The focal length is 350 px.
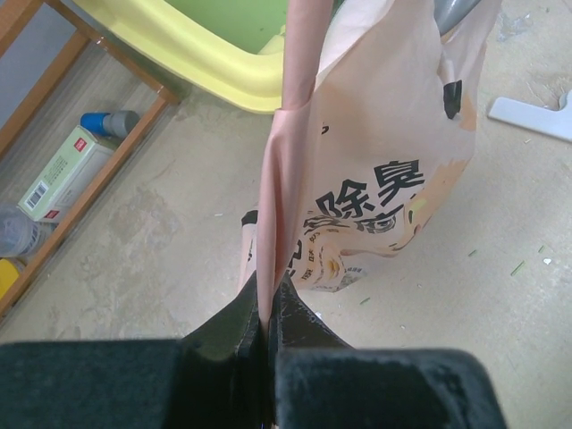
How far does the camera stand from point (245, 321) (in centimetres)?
9.0

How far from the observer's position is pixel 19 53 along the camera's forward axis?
0.420 m

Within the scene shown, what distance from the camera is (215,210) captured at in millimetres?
387

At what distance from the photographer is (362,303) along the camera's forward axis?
33.6cm

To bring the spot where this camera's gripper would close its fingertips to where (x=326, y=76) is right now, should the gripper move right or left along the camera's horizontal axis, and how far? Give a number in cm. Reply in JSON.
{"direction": "right", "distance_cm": 1.7}

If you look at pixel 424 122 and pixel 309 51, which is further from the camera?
pixel 424 122

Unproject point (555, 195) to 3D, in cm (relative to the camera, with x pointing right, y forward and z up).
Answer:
(23.9, 31.0, 2.0)

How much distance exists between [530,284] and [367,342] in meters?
0.153

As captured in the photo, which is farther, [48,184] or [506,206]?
[48,184]

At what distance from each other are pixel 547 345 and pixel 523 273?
0.063 meters

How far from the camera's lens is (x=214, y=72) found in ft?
0.998

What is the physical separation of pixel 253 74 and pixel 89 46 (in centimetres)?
30.7

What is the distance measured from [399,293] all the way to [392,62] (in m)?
0.269

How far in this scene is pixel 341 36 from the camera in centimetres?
8.9

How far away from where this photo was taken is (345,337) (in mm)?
335

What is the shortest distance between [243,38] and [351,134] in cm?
35.7

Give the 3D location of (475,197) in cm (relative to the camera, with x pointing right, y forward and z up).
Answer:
(17.5, 32.6, 1.9)

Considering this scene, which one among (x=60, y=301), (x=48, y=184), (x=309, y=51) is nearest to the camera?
(x=309, y=51)

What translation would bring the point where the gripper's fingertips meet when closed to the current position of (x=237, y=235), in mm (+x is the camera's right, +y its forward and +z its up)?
(-49, 228, 5)

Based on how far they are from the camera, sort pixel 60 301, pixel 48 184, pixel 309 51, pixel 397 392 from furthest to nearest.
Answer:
pixel 60 301 → pixel 48 184 → pixel 309 51 → pixel 397 392

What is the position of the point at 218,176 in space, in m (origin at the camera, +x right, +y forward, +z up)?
(-0.081, 0.392, 0.046)

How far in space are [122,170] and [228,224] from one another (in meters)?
0.159

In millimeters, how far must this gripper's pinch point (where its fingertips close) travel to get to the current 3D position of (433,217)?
235

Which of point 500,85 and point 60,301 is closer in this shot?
point 500,85

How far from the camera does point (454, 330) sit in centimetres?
31.4

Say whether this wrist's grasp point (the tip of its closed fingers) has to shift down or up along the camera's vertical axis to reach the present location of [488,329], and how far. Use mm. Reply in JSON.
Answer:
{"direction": "down", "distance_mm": 75}

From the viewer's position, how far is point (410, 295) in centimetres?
32.7
